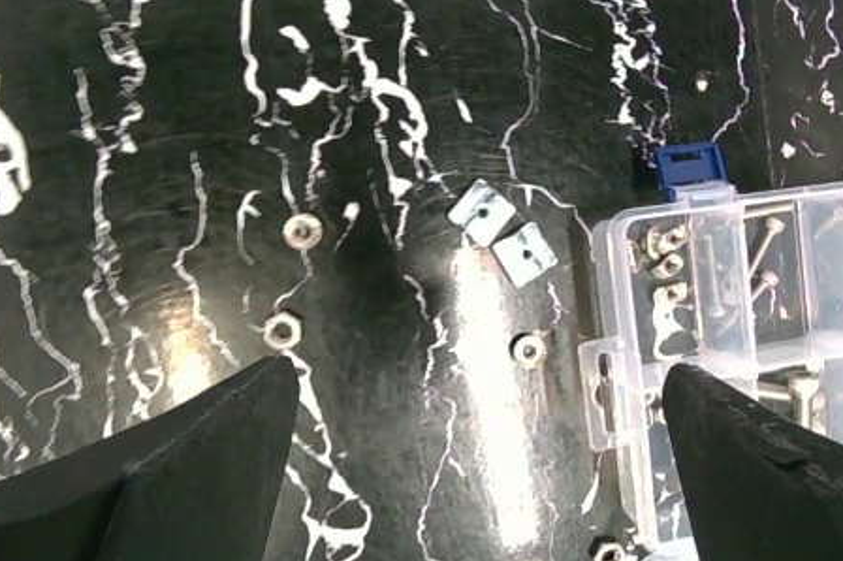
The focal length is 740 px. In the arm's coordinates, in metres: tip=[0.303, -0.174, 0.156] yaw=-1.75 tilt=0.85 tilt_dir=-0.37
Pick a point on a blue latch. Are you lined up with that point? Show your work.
Blue latch: pixel (695, 162)
Going straight down, the gripper lands at: (409, 321)
Offset right in the image ≈ 0.110 m
Offset up in the image ≈ 0.064 m
Image right, in the arm's axes = (cos(yaw), sin(yaw)) = (cos(-1.75), sin(-1.75)) = (-0.178, -0.984)
Image up, in the arm's axes = (-sin(yaw), cos(yaw)) = (0.984, -0.178)
Move = offset right × image right + offset up × image up = 0.110 × (-0.178, -0.984) + 0.064 × (0.984, -0.178) = (0.043, -0.120) m
Goal = tip + move = (0.303, -0.174) + (0.043, -0.120) = (0.346, -0.294) m
Length of the move = √(0.043² + (-0.120)²) = 0.127 m
Lined up (within 0.02 m)? 0.127 ≥ 0.02, so no
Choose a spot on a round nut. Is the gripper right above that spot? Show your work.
Round nut: pixel (302, 232)
Going straight down, the gripper lands at: (409, 321)
Offset right in the image ≈ -0.042 m
Offset up in the image ≈ 0.034 m
Image right, in the arm's axes = (cos(yaw), sin(yaw)) = (cos(-1.75), sin(-1.75)) = (-0.178, -0.984)
Image up, in the arm's axes = (-sin(yaw), cos(yaw)) = (0.984, -0.178)
Move = offset right × image right + offset up × image up = -0.042 × (-0.178, -0.984) + 0.034 × (0.984, -0.178) = (0.041, 0.035) m
Goal = tip + move = (0.303, -0.174) + (0.041, 0.035) = (0.344, -0.139) m
Length of the move = √(0.041² + 0.035²) = 0.054 m
Lined up (within 0.02 m)? 0.054 ≥ 0.02, so no
